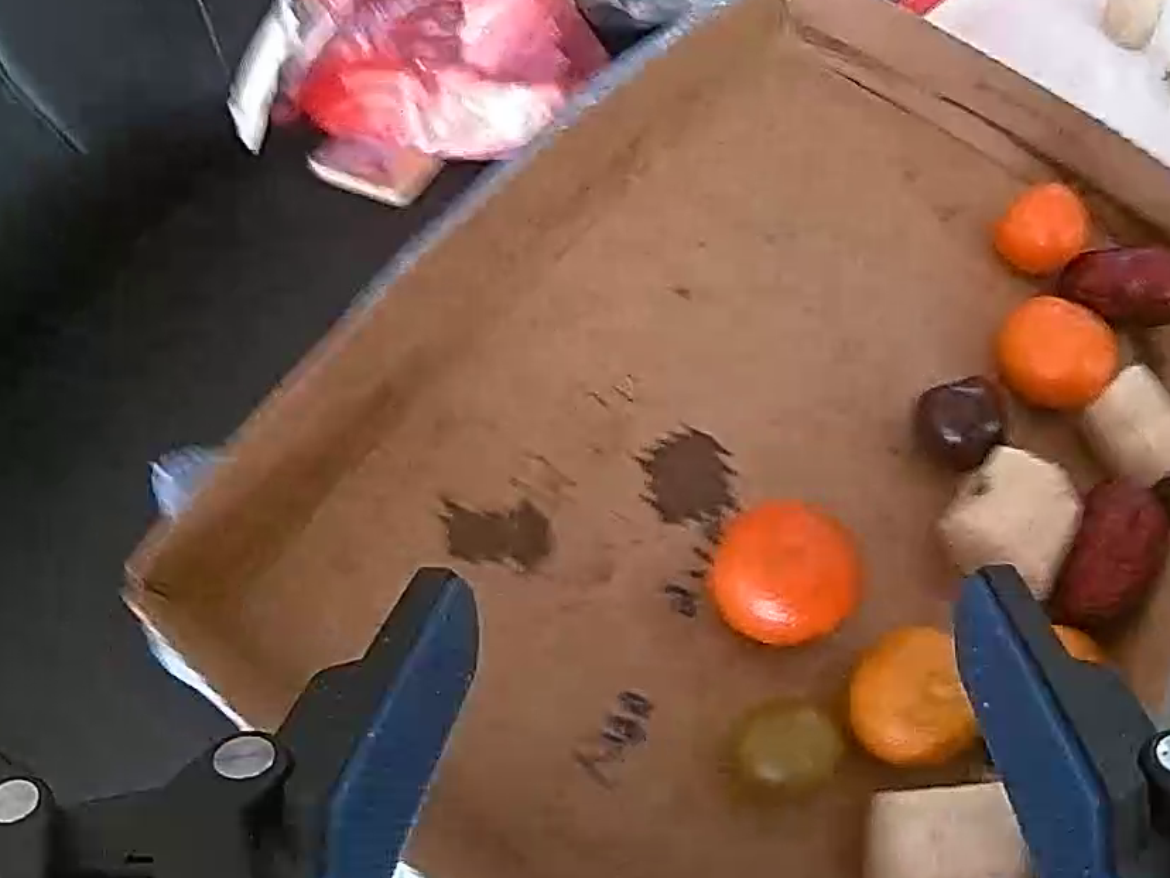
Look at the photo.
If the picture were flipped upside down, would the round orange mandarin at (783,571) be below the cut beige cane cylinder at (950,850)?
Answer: yes
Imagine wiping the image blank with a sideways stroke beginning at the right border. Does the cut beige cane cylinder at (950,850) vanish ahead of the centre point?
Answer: yes
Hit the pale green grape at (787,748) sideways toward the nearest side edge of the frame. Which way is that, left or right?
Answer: right
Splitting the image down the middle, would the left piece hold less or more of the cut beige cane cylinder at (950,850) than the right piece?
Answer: less
